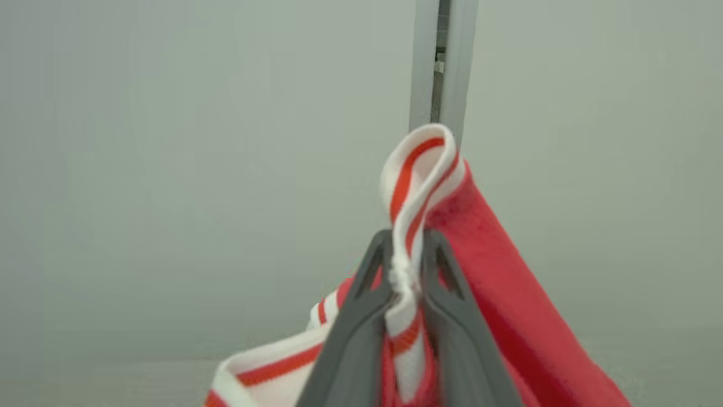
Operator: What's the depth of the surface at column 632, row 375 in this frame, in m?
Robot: 0.343
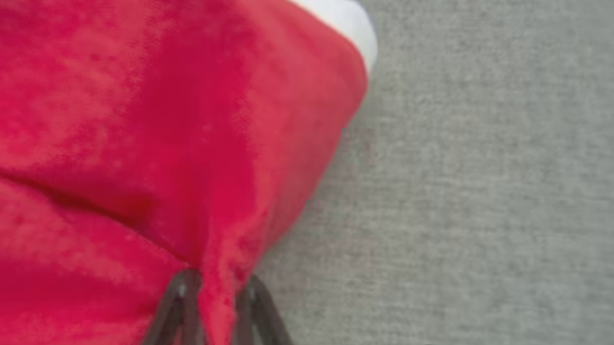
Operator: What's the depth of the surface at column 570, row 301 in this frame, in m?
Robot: 0.108
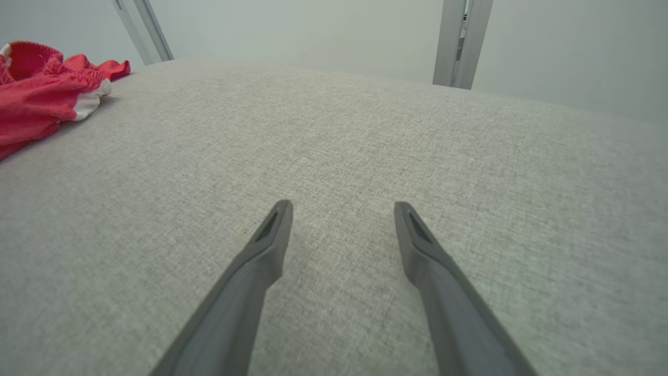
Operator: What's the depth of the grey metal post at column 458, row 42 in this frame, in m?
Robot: 0.467
